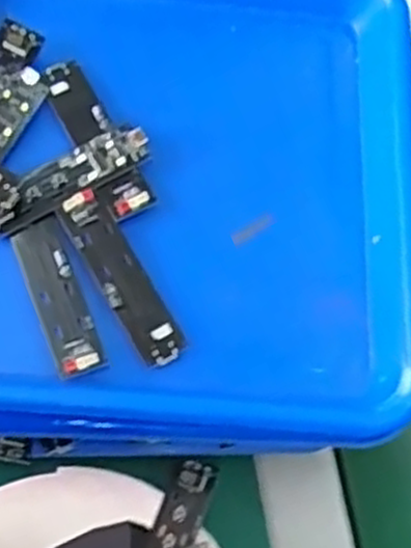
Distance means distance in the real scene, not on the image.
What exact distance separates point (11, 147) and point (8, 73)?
3.9 centimetres

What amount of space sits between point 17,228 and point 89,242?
36 mm

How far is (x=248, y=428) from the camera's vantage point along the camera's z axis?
15.40 inches

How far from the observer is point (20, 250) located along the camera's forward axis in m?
0.386

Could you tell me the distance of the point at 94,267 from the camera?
391mm

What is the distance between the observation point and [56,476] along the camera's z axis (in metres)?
0.421

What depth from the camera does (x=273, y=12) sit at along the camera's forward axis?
1.496 feet

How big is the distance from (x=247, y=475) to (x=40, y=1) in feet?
0.915

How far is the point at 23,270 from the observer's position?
38.5 cm

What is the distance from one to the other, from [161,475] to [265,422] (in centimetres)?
7.3

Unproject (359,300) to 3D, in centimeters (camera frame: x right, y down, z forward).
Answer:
(7.5, 1.3, 41.1)

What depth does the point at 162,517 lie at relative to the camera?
41.9 centimetres

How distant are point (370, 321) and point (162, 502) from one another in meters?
0.140

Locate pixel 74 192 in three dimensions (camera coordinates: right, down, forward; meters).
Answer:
(-0.064, -0.040, 0.395)

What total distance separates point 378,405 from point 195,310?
0.095 m

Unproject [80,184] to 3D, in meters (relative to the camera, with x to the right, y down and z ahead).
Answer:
(-0.062, -0.044, 0.398)

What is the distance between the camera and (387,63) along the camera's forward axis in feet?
1.438

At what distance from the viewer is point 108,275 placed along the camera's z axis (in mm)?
387
